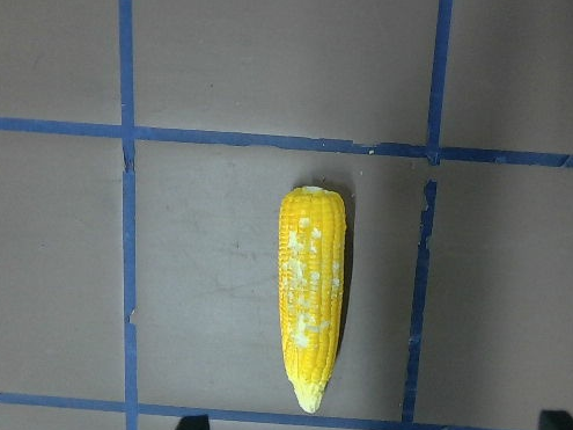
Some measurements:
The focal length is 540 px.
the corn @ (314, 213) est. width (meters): 0.053
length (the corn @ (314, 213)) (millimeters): 205
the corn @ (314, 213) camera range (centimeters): 43.0
